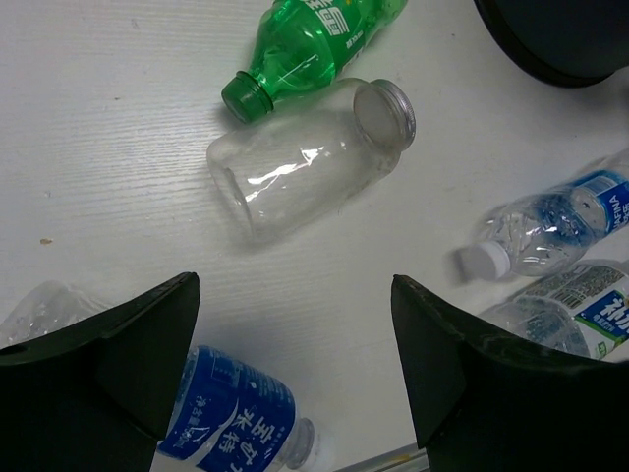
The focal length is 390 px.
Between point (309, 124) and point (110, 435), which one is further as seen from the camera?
point (309, 124)

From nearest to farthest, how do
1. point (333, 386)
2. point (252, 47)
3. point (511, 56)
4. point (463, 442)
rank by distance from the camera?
point (463, 442)
point (252, 47)
point (333, 386)
point (511, 56)

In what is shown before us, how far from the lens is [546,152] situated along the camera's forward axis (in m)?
0.365

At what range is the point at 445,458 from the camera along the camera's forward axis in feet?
0.288

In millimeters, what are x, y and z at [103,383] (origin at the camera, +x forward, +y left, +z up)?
(83, 44, -31)

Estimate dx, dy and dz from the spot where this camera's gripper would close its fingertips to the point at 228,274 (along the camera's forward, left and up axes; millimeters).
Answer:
(124, 50, -8)

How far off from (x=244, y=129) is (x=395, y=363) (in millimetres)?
218

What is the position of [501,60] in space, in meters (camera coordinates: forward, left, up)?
(0.348, -0.177, 0.163)

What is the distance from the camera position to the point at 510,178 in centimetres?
35.1

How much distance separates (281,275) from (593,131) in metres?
0.350

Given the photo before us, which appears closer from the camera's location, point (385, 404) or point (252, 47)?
point (252, 47)

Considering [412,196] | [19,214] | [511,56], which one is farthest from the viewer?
[511,56]

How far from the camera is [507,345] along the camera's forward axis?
79mm

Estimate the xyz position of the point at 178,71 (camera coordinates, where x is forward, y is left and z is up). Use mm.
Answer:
(261, 88, 115)

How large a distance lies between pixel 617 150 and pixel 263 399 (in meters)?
0.429

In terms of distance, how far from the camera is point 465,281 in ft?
1.103

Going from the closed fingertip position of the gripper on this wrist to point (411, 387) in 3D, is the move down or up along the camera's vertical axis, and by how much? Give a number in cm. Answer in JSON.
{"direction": "down", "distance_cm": 2.8}

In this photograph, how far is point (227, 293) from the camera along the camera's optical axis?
27.3 cm

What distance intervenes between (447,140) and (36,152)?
0.998ft

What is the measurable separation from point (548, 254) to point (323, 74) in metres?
0.216

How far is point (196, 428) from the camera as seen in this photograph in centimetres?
20.4

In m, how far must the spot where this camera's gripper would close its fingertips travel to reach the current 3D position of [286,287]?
0.138

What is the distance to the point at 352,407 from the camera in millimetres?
304

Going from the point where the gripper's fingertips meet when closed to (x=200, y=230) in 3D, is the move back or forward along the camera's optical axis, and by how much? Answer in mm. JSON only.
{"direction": "forward", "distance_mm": 117}

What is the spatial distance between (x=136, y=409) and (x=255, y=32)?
10.38 inches

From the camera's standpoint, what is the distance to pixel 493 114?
13.59 inches

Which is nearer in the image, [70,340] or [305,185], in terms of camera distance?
[70,340]
